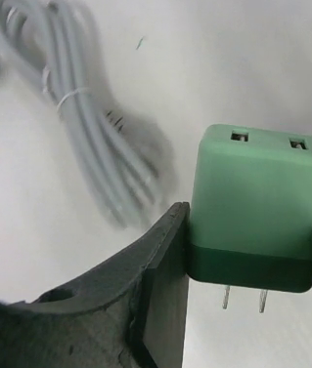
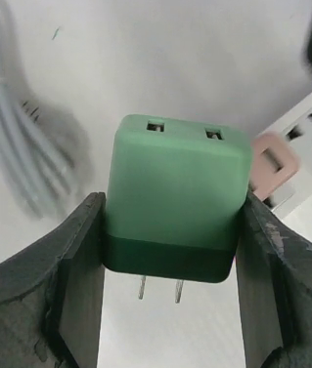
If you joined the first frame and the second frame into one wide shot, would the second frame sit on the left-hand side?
No
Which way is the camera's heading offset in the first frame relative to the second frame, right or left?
Left
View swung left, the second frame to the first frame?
Yes
